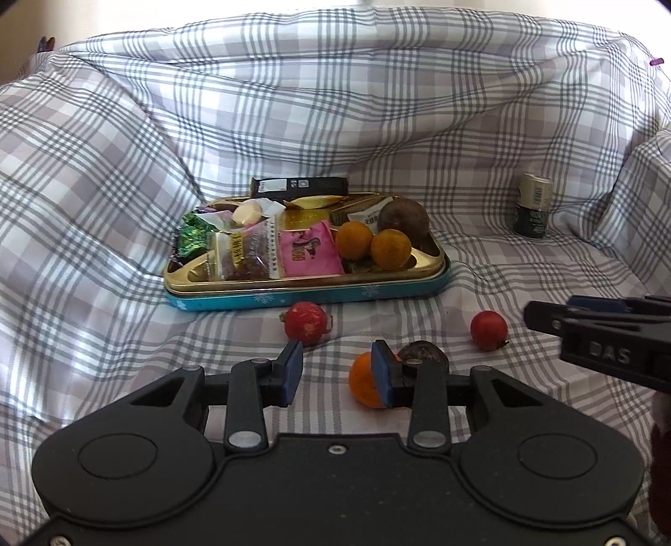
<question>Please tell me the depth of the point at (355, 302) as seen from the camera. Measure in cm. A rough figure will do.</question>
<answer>Around 30 cm.</answer>
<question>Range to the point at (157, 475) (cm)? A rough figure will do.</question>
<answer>Around 4 cm.</answer>
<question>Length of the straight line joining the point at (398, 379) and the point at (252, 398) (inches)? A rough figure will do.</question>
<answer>Around 2 in.</answer>
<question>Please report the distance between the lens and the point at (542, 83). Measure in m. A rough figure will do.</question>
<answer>Around 0.31 m.</answer>
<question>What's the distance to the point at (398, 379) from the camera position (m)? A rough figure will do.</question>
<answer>Around 0.10 m.</answer>
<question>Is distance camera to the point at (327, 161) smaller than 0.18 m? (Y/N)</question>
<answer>N.</answer>
